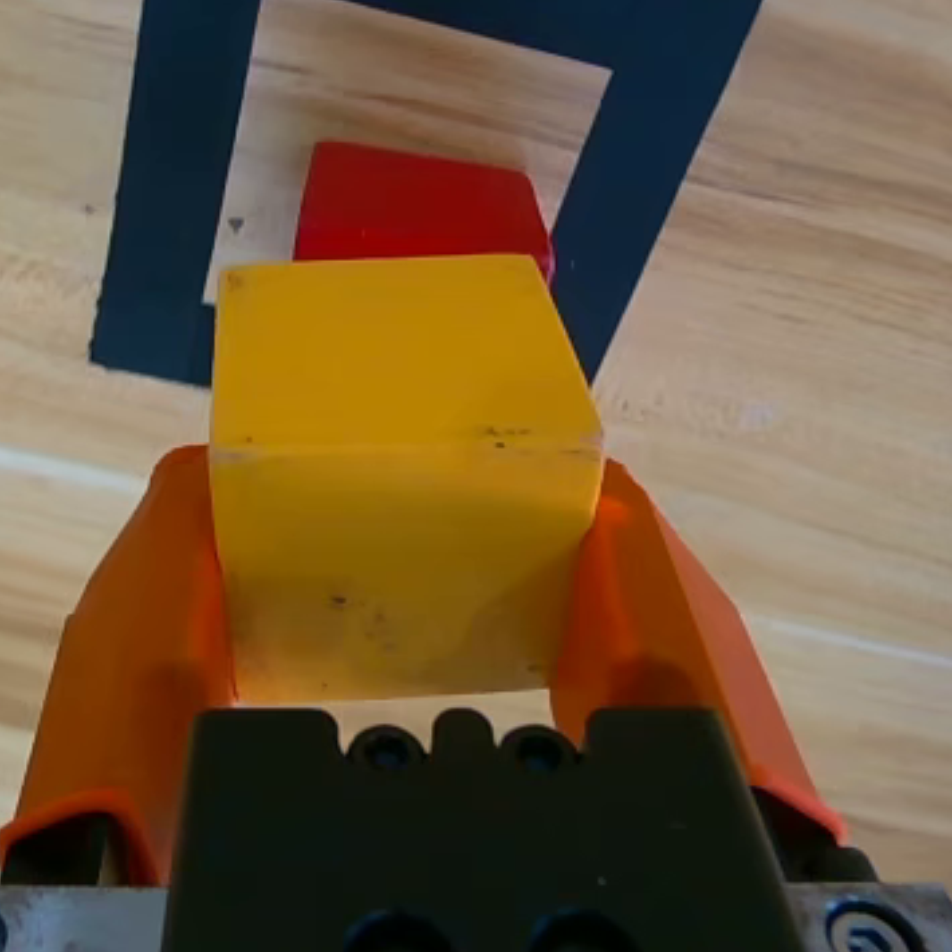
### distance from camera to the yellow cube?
0.112 meters

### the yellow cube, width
0.042 meters

